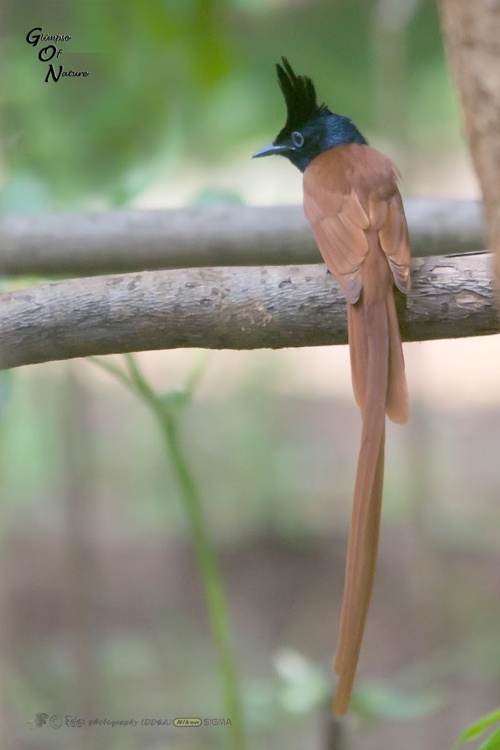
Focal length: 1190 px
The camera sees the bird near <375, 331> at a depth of 61.7 centimeters.
